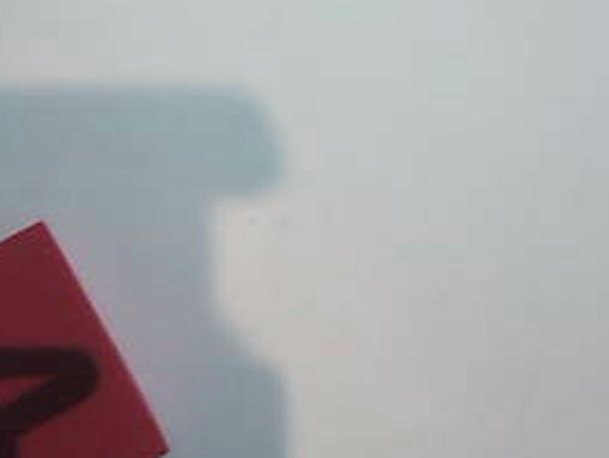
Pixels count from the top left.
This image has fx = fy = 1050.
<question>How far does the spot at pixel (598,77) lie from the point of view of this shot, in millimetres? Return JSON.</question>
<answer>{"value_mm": 274}</answer>
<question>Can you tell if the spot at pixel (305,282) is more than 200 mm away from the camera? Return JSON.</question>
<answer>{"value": true}</answer>
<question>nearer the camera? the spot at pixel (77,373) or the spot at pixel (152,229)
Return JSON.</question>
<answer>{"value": "spot at pixel (77,373)"}</answer>
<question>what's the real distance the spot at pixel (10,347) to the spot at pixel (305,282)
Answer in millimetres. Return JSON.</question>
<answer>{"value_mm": 83}</answer>
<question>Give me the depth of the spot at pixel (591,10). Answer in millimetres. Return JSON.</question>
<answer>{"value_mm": 276}</answer>
